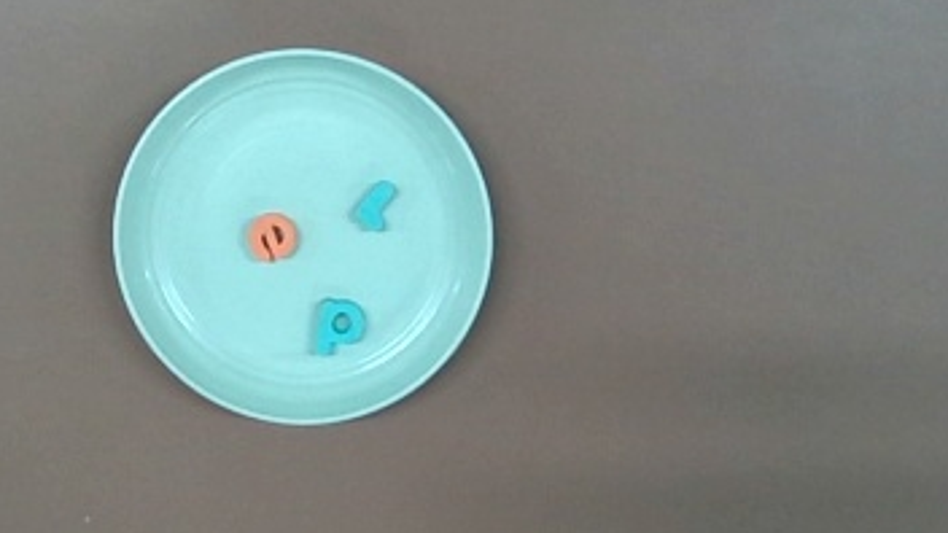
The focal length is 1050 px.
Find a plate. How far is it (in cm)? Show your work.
Pixel: (302, 208)
Opposite edges: (114, 236), (491, 236)
Span in pixels = 491 - 114 = 377 px
Actual span ≈ 19.8 cm
Depth = focal length · actual span / span in pixels = 1050 · 19.8 / 377 = 55.1 cm
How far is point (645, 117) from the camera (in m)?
0.553
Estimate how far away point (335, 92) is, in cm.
54.6
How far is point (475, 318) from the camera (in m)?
0.577
